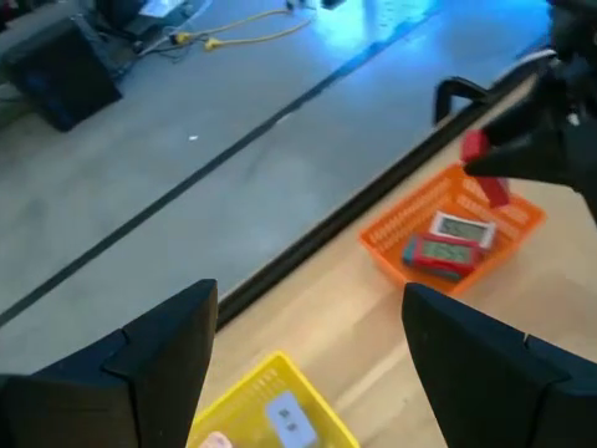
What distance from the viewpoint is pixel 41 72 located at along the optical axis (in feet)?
7.33

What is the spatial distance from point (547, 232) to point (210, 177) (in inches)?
64.97

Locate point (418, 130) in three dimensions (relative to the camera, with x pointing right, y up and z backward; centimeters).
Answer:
(53.3, 42.0, -184.3)

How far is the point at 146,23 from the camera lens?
2971 millimetres

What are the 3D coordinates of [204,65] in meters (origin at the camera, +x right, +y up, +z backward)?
(-0.616, 1.036, -2.597)

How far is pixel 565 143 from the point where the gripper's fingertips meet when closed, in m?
0.22

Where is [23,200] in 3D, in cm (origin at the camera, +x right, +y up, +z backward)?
(-153.8, 12.9, -213.3)

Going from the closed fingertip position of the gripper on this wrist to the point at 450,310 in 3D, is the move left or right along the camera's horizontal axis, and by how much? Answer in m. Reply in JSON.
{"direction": "right", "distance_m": 0.030}

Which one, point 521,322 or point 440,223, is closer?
point 521,322

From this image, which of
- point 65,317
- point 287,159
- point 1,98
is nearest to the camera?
point 65,317

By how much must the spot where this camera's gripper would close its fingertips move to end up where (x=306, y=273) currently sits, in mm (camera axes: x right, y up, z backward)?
(6, -39, -378)

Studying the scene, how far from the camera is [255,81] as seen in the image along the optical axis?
7.739 ft

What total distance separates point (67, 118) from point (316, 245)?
2.55 meters

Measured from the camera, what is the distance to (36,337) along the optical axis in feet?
5.10

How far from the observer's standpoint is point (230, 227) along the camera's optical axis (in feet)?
5.60

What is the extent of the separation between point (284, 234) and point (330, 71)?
44.15 inches

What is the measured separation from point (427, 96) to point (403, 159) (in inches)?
62.50

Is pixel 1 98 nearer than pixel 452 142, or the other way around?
pixel 452 142

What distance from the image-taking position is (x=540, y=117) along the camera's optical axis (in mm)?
325

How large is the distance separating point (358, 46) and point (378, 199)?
82.52 inches

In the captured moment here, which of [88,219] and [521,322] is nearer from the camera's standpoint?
[521,322]

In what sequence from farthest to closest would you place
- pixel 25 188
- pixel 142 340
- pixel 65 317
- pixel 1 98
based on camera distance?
pixel 1 98, pixel 25 188, pixel 65 317, pixel 142 340

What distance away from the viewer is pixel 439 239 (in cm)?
44.2

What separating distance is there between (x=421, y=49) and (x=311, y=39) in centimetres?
68.3

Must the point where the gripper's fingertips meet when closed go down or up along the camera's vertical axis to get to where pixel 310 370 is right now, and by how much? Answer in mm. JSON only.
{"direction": "down", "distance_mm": 131}

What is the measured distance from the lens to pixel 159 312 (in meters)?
0.08

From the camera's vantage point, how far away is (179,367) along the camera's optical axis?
7.6cm
